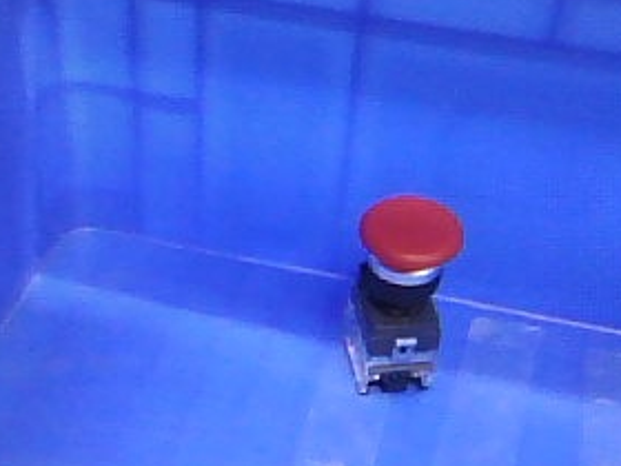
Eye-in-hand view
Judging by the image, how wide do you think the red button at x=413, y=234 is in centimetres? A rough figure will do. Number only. 4
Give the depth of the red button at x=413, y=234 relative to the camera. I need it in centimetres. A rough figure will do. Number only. 38
